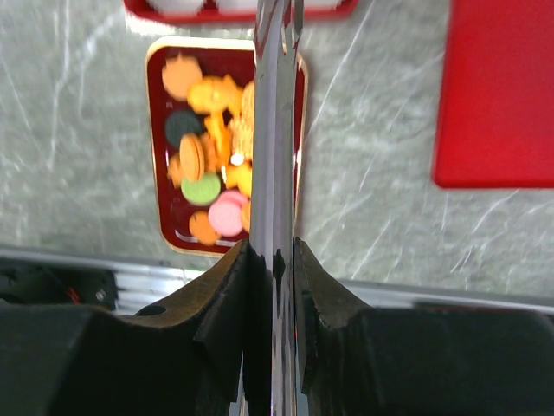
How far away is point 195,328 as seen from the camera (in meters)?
0.064

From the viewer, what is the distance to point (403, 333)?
3.2 cm

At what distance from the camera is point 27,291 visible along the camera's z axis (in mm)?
439

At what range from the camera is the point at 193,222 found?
0.418 m

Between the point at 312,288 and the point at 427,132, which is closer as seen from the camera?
the point at 312,288

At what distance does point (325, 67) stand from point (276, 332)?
0.964 feet

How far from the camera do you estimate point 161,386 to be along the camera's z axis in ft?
0.181

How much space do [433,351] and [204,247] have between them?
0.417 meters

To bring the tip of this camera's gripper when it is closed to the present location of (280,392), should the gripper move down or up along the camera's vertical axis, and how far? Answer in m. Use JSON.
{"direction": "down", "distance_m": 0.043}

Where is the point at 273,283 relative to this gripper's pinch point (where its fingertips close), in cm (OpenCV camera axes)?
(0.2, 0.9, -2.9)

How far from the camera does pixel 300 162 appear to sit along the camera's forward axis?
38.2 centimetres

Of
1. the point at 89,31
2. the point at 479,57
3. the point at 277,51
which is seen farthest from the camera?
the point at 89,31

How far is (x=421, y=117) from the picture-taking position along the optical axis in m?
0.348

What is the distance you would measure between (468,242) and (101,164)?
44.8 cm

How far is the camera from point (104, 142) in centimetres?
40.4

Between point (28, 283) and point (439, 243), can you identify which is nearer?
point (439, 243)

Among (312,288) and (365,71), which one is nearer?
(312,288)

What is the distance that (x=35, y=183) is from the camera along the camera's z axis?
1.438 ft

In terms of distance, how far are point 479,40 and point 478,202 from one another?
0.541ft

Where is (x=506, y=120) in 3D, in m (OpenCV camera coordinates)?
(0.223, -0.086, 0.335)

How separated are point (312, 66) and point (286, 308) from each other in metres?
0.285

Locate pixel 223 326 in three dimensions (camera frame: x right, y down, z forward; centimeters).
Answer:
(-1.5, 3.1, 8.8)

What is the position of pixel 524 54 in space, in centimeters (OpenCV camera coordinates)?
(22.4, -14.1, 31.3)

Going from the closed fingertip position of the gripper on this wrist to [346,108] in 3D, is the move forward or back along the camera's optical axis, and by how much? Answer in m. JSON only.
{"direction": "forward", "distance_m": 0.205}

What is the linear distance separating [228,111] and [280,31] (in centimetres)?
21.7

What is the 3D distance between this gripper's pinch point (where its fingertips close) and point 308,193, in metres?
0.250

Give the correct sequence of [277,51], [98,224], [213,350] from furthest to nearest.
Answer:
[98,224]
[277,51]
[213,350]
